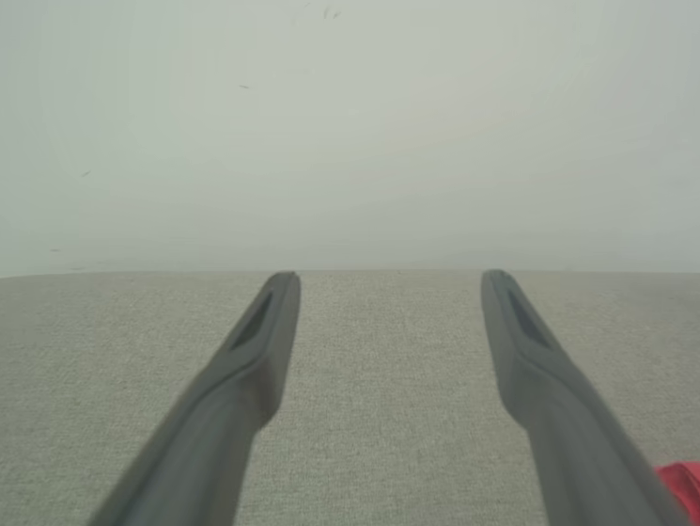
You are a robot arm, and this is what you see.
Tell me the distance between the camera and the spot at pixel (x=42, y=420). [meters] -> Measured from the camera, the spot at pixel (x=42, y=420) is 0.296 metres away.
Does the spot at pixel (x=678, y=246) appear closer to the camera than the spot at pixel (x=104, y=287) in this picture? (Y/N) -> N
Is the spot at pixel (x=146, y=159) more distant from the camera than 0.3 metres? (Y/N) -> Y
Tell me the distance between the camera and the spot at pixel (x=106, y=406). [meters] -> The depth of the spot at pixel (x=106, y=406) is 0.307 metres.
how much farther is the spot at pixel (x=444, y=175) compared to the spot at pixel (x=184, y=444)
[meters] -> Along the viewing axis, the spot at pixel (x=444, y=175) lies beyond the spot at pixel (x=184, y=444) by 0.577 metres.
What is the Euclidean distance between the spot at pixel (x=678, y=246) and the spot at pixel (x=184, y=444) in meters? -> The distance of the spot at pixel (x=678, y=246) from the spot at pixel (x=184, y=444) is about 0.861 metres.
